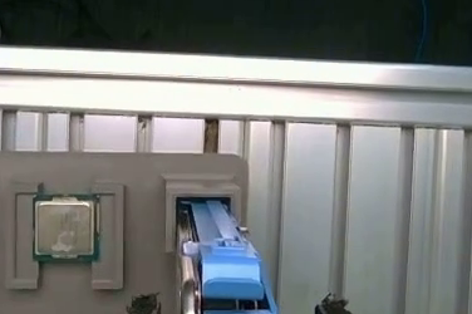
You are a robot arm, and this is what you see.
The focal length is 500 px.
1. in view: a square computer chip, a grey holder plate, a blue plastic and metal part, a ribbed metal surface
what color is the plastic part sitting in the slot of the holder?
blue
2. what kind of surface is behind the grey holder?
a ribbed silver metal surface
3. What's the depth to the square chip at [65, 227]? Round it. Write numbers in words.
Twenty-seven centimetres
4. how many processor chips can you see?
there is one processor chip.
5. Am I right that the square chip at [65, 227] is wider than 6.6 centimetres? Yes or no?
No
